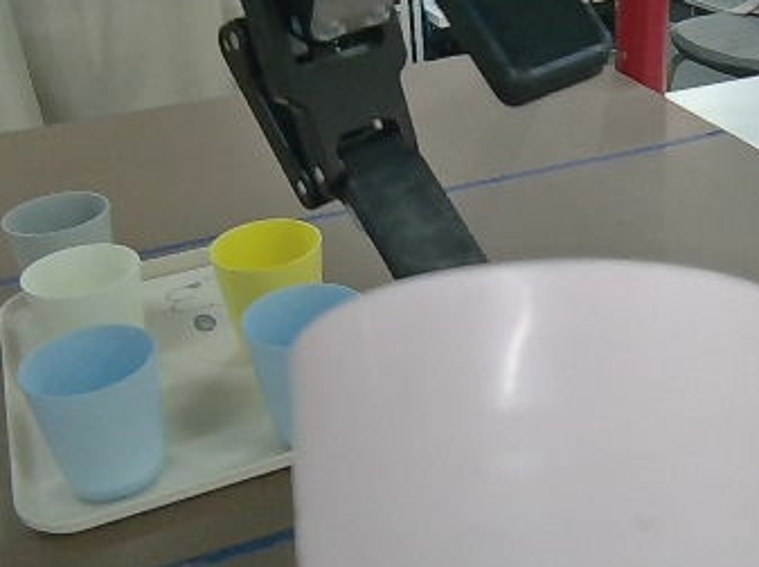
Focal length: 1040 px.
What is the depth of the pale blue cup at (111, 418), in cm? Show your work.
Actual size ≈ 10.3 cm
Edges: (72, 331), (143, 489)
Apparent size = √((143 - 72)² + (489 - 331)²) = 173 px
Depth = focal length · actual size / apparent size = 1040 · 10.3 / 173 = 61.9 cm
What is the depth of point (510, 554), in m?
0.121
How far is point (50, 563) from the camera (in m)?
0.571
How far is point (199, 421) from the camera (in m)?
0.679
